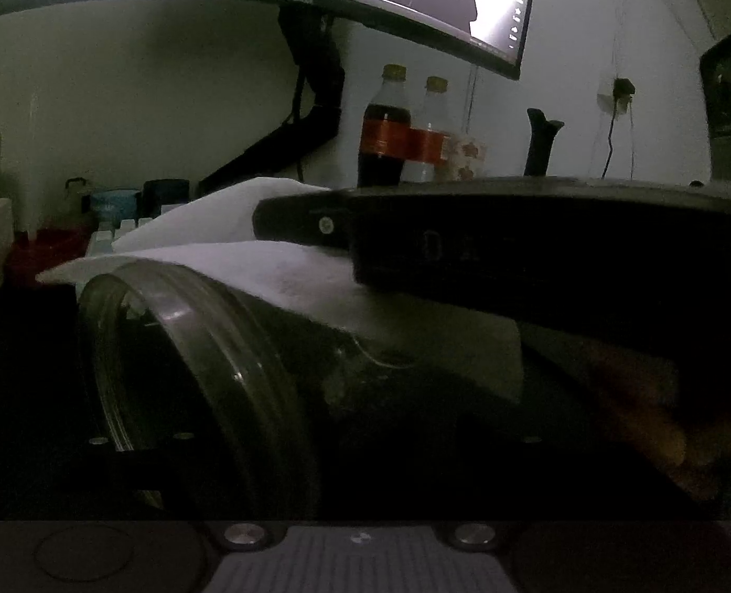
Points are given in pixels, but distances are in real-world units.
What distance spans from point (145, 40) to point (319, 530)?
23.71 inches

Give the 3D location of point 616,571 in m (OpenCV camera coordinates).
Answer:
(0.041, 0.043, 0.042)

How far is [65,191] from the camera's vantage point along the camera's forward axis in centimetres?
41.4

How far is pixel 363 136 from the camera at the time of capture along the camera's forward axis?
48.8 centimetres

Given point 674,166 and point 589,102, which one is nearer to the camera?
point 589,102

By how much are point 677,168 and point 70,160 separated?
1.786 meters

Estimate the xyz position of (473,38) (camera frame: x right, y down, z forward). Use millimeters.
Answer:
(123, -298, 366)

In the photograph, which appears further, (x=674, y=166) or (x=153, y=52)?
(x=674, y=166)

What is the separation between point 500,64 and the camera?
1.314 ft

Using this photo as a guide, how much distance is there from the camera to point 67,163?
40.7cm

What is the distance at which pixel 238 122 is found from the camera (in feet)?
1.699

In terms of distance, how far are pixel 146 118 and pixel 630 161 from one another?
4.174 feet

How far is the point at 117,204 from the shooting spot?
1.185 ft

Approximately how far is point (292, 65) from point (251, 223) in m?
0.489

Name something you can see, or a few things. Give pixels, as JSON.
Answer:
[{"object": "white tissue", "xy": [279, 272]}, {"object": "clear container", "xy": [196, 362]}]

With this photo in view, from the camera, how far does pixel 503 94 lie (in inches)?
28.76

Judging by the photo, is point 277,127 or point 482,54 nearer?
point 482,54

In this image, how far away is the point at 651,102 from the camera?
96.5 centimetres
